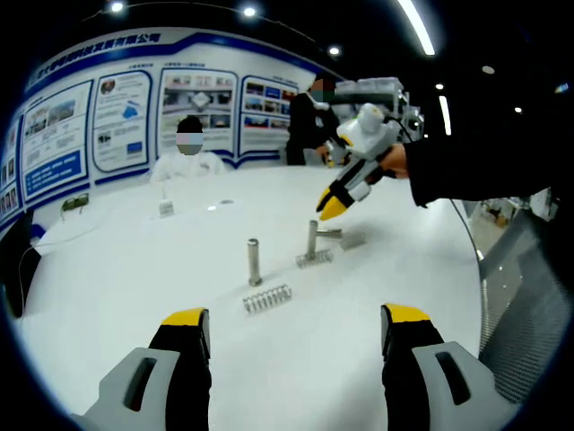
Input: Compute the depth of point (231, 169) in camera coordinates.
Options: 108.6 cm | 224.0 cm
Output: 224.0 cm
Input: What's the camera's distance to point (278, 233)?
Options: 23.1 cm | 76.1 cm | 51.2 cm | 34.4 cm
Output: 34.4 cm
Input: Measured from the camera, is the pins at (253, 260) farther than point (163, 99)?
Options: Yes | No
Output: No
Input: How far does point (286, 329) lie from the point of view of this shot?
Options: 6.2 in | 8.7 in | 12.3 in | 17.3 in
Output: 6.2 in
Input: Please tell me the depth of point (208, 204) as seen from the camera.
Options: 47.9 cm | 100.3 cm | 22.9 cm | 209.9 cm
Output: 47.9 cm
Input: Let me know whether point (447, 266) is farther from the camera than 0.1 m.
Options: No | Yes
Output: Yes
